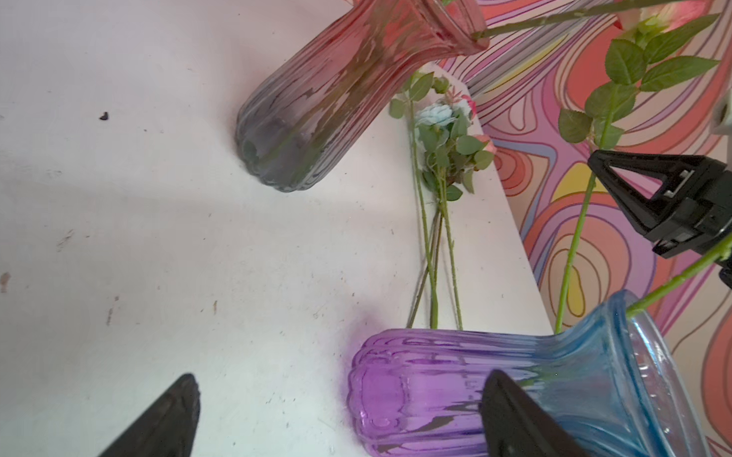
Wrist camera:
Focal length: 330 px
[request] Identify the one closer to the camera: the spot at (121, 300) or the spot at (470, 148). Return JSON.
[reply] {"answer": "spot at (121, 300)"}
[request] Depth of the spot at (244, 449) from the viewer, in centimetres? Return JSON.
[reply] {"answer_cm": 24.2}
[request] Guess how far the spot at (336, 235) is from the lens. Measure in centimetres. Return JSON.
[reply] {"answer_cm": 37.0}
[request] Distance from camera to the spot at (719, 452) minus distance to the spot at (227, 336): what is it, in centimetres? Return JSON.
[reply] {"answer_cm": 32.6}
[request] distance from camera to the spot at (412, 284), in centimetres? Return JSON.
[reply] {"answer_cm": 43.6}
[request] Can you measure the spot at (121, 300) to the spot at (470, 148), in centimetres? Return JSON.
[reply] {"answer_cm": 53.0}
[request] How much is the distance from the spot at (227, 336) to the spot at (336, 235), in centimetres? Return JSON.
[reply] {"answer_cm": 15.4}
